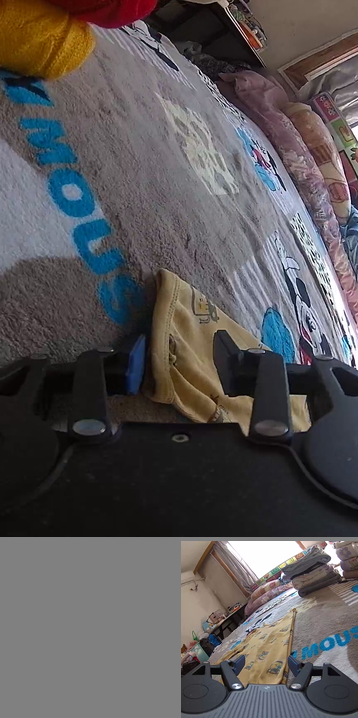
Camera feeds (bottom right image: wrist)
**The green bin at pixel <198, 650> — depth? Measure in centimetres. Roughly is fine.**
113 centimetres

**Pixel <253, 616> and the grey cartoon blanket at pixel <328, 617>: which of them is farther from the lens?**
Pixel <253, 616>

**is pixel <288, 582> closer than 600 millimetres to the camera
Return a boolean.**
False

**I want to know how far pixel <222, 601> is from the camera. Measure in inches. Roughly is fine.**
89 inches

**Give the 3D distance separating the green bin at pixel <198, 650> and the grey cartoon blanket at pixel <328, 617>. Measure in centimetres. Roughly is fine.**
147 centimetres

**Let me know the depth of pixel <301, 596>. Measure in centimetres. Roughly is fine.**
48 centimetres

